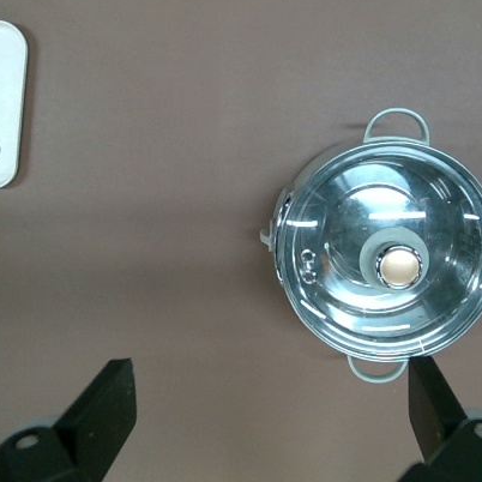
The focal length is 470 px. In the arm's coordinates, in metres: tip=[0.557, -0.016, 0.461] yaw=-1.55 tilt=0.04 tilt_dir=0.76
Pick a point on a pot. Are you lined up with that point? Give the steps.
Pot: pixel (384, 236)
Spot straight below the gripper: (299, 223)
Gap right in the image: about 0.086 m
Gap up in the image: about -0.008 m
Image right, in the arm's axes = (cos(yaw), sin(yaw)) = (cos(-1.55), sin(-1.55)) = (0.021, -1.000)
Image up, in the arm's axes = (-sin(yaw), cos(yaw)) = (1.000, 0.021)
Move = gap right * image right + gap up * image up = 0.086 * (0.021, -1.000) + (-0.008) * (1.000, 0.021) = (-0.006, -0.086) m
Goal = tip + move = (0.557, -0.016) + (-0.006, -0.086) = (0.551, -0.102) m
Length of the move = sqrt((-0.006)^2 + (-0.086)^2) = 0.086 m
Lined up (within 0.02 m)? 0.086 >= 0.02, so no
